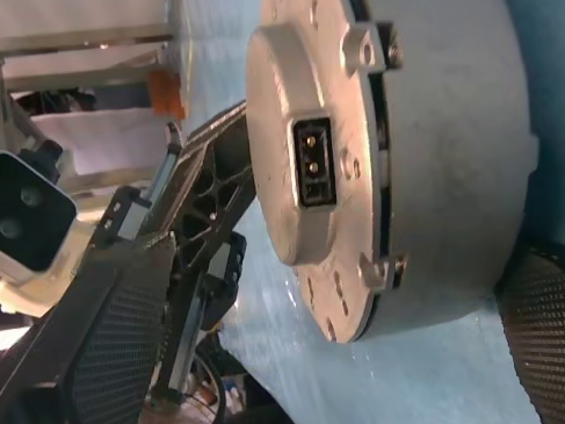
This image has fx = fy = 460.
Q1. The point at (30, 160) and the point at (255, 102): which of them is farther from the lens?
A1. the point at (30, 160)

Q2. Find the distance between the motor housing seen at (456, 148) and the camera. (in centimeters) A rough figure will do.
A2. 7 cm

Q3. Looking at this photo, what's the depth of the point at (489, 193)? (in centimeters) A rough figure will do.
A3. 7 cm

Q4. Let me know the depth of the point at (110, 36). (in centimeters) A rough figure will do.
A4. 88 cm

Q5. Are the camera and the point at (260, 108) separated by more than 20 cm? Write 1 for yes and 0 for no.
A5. 0

